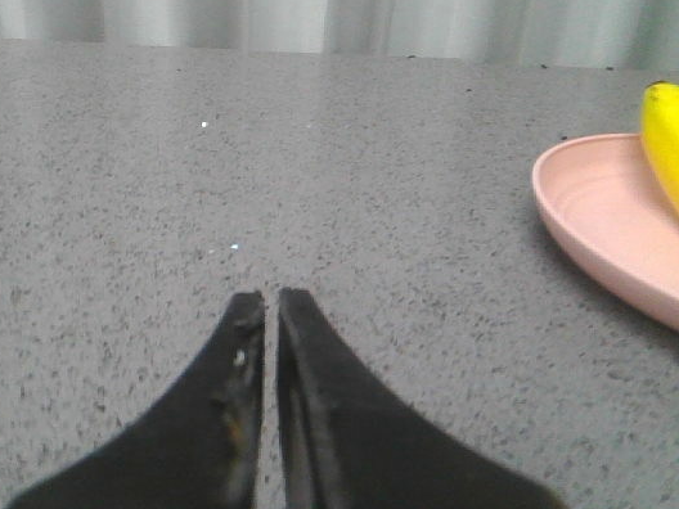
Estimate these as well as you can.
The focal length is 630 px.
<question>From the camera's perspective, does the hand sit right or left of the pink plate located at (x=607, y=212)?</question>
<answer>left</answer>
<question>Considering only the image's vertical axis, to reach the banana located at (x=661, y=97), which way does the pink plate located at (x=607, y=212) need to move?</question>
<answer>up</answer>
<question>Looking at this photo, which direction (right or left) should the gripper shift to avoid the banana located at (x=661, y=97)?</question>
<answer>left</answer>
